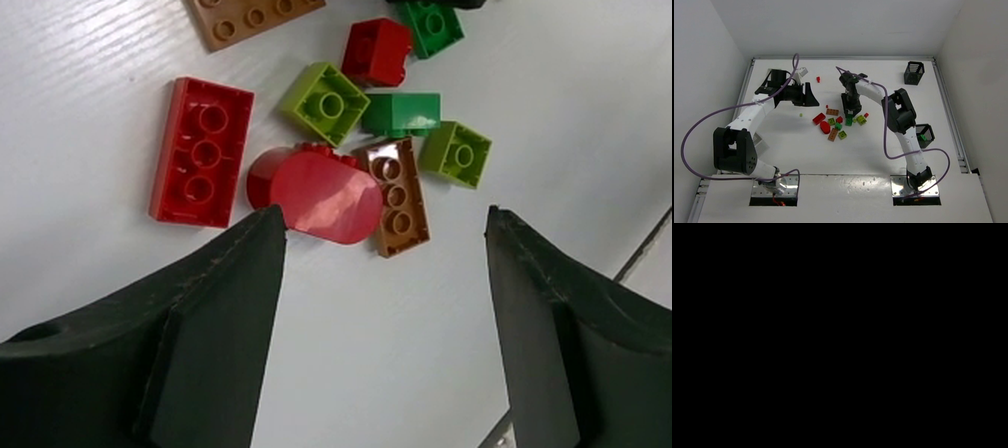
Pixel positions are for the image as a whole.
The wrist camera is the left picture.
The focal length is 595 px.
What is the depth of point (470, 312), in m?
0.388
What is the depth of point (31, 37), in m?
0.239
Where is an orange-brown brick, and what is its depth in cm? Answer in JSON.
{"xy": [256, 0], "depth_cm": 28.4}
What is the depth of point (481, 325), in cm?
39.4
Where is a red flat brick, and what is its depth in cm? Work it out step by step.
Pixel: (203, 152)
Opposite edges: (187, 225), (214, 84)
Span in pixels = sqrt((214 - 187)^2 + (225 - 84)^2) = 144 px
Physical span ≈ 6.4 cm
Distance = focal length * physical span / span in pixels = 595 * 6.4 / 144 = 26.4 cm
